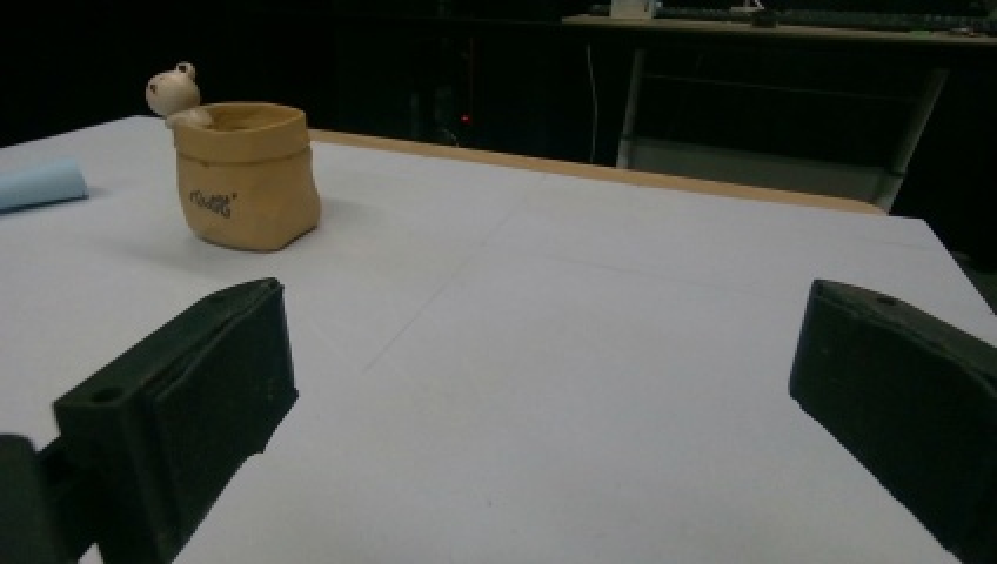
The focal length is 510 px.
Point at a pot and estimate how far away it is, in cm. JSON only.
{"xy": [248, 177], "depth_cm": 29.1}
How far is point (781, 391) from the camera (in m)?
0.216
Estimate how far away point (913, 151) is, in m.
1.355
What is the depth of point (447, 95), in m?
1.882
